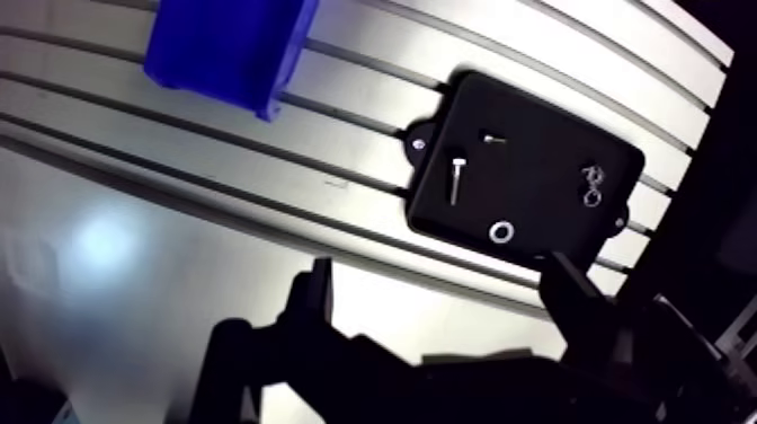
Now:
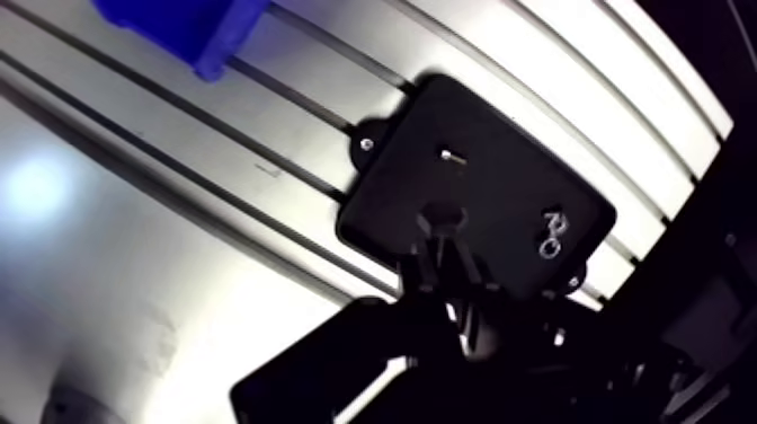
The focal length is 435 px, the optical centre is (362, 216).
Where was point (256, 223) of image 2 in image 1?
[333, 231]
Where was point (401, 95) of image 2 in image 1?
[439, 95]
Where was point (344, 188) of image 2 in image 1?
[406, 185]
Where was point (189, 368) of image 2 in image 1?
hidden
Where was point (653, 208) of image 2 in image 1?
[677, 142]
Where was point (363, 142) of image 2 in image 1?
[415, 143]
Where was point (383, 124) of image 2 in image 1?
[430, 124]
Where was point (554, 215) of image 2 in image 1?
[591, 169]
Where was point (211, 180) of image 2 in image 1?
[287, 204]
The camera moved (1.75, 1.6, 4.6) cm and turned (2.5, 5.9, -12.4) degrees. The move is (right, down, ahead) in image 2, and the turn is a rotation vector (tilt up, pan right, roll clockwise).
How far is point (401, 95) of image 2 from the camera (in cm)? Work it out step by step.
Same point in image 1: (439, 95)
Lens distortion: small
Corrected for the turn = (439, 95) rotated by (-2.5, -5.9, 12.4) degrees = (415, 131)
Shift in y = 131 − 95 = 36 px
Pixels from centre = 131 − 216 = -85 px
Depth = (focal length × move down − pixels from centre × move ahead) ÷ shift = (435 × 1.6 − (-85) × 4.6) ÷ 36 = (696 − (-391)) ÷ 36 = 1087 ÷ 36 = 30.2 cm
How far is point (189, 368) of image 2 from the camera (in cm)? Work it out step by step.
Same point in image 1: hidden, so can't triangulate
Depth by eye ≈ 40.4 cm
